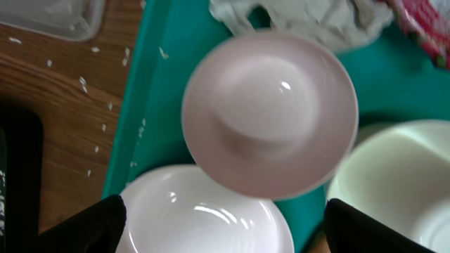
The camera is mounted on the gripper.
For it to be horizontally centred in the picture, the teal tray at 402,87 would have to travel to the left.
To reach the plate at 190,216, the teal tray at 402,87 would have to move horizontally in the image, toward the left.
direction to move the white napkin at 344,23 to reach the plate at 190,216, left or right: left
The photo shows the red shiny snack wrapper at 422,15, relative to the white napkin at 344,23, on the right.
the plate at 190,216 is the destination; in depth from the camera, the red shiny snack wrapper at 422,15 goes farther
